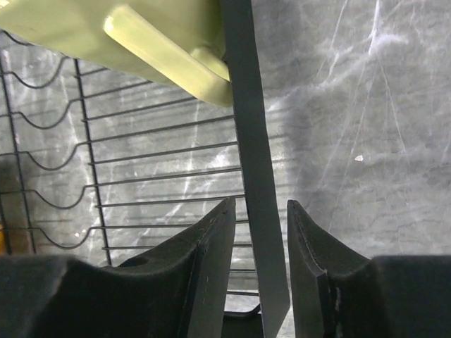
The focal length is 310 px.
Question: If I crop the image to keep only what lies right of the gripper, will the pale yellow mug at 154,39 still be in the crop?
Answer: no

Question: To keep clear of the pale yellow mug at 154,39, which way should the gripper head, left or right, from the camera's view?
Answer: right

